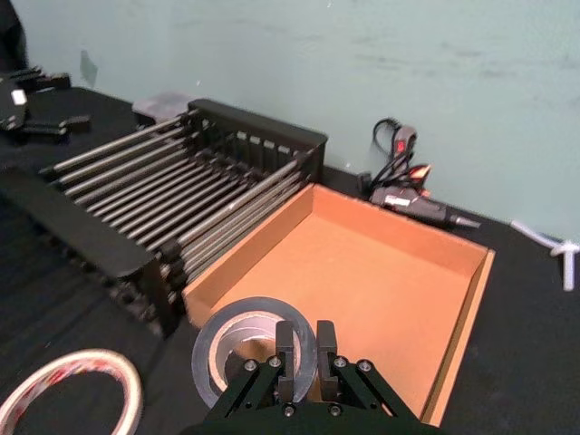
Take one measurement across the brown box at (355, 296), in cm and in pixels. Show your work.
Actual span ~ 20.3 cm
Edges: (232, 249), (467, 339)
Apparent span = sqrt((467 - 232)**2 + (339 - 249)**2) = 252 px
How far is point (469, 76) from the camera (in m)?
0.37
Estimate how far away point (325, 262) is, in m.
0.37
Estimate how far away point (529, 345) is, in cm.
29.8
